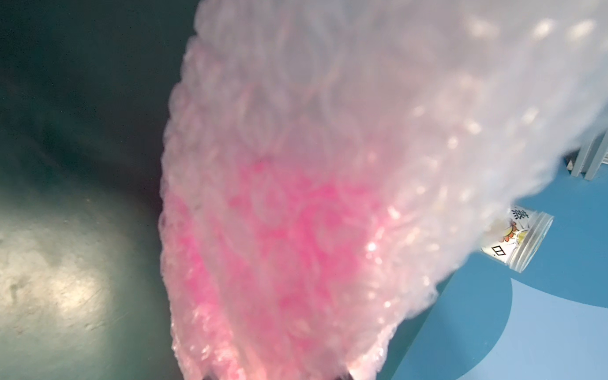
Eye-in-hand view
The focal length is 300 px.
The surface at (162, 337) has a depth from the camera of 143 mm.
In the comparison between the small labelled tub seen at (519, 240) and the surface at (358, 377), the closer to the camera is the surface at (358, 377).
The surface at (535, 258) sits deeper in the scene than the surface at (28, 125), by 437 mm.
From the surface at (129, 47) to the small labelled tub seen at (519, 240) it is 446 mm.
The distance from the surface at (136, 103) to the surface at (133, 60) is 13 mm.
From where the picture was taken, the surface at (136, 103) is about 94 mm away.
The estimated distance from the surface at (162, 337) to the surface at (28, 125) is 109 mm.
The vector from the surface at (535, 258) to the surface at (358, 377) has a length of 563 mm.
